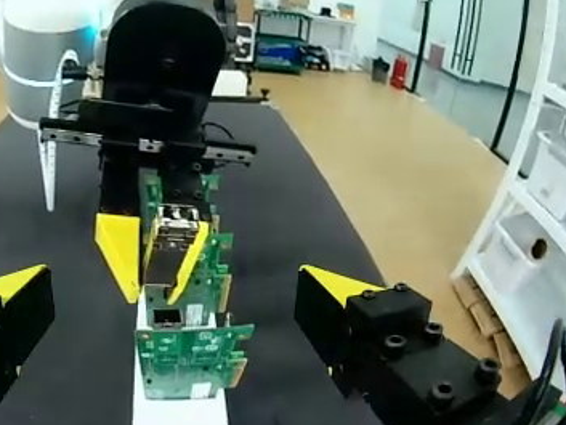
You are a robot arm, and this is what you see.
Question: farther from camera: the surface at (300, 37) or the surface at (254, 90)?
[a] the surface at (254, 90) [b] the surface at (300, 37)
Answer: [b] the surface at (300, 37)

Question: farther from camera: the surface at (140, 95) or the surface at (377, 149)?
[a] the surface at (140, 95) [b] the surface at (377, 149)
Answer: [b] the surface at (377, 149)

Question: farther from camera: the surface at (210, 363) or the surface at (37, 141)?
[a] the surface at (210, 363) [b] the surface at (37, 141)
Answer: [b] the surface at (37, 141)

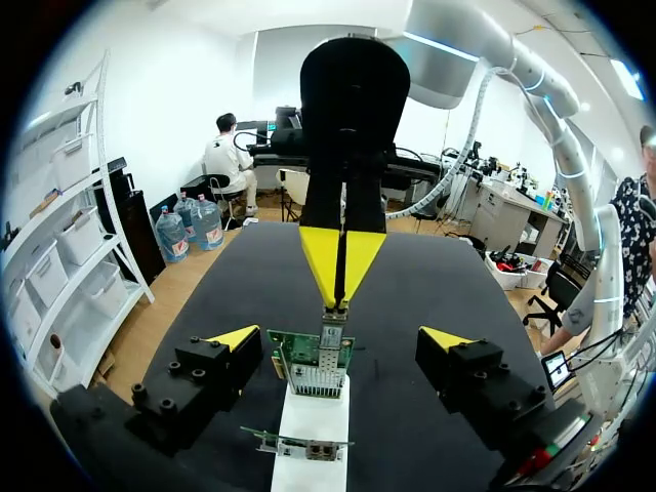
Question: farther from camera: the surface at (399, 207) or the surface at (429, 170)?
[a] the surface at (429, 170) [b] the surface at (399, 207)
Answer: [b] the surface at (399, 207)

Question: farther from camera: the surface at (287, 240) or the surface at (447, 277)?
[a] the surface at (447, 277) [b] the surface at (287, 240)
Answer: [b] the surface at (287, 240)

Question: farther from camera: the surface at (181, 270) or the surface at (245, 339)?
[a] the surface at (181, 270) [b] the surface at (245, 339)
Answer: [a] the surface at (181, 270)

